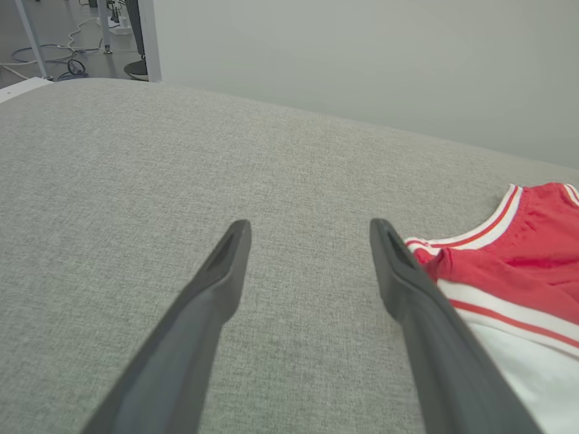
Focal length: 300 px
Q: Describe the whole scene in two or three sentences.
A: Two dark gripper fingers reach in over a wide grey, fabric-like surface. A red and white garment with striped trim lies at the right edge. Behind the surface is a plain pale panel or wall, with cables on the floor visible at the top left.
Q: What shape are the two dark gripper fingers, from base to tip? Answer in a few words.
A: Long, tapering to rounded tips
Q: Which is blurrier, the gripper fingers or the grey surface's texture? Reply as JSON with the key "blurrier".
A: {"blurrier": "gripper fingers"}
Q: Which has the larger distance to the camera, the plain wall at (398,71) or point (232,302)?
A: the plain wall at (398,71)
